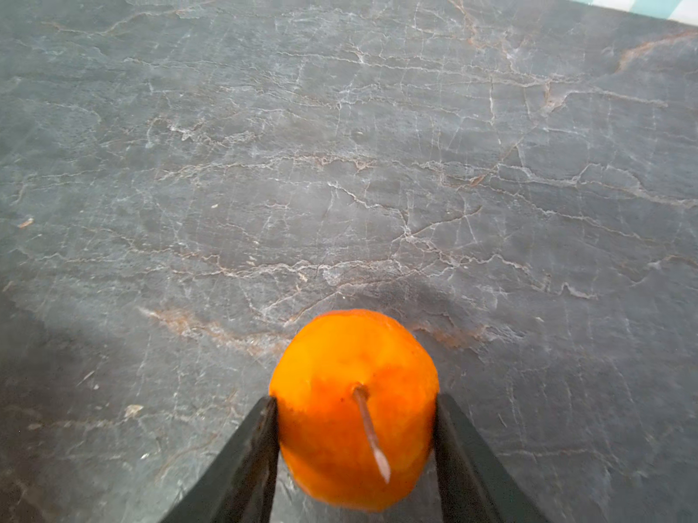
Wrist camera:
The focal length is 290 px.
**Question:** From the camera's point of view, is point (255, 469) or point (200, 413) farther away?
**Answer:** Point (200, 413) is the farther one.

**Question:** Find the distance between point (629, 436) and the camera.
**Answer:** 120mm from the camera.

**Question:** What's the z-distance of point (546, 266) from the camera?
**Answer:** I'd estimate 147mm.

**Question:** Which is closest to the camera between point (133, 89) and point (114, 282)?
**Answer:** Pretty sure it's point (114, 282).

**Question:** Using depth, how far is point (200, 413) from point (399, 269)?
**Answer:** approx 114mm

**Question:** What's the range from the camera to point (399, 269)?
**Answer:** It's roughly 154mm from the lens.

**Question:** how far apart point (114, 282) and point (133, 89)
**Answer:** Straight line: 153mm.

